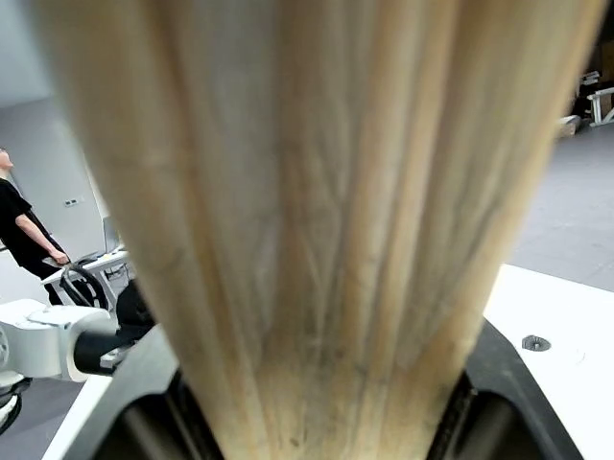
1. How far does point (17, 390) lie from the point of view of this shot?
Depth: 0.275 m.
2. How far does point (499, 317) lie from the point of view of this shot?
Depth: 0.367 m.
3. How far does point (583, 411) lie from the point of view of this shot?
Depth: 0.233 m.
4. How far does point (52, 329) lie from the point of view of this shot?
Depth: 0.257 m.
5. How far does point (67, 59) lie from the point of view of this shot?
Depth: 0.039 m.
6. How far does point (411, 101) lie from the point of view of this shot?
Depth: 0.044 m.
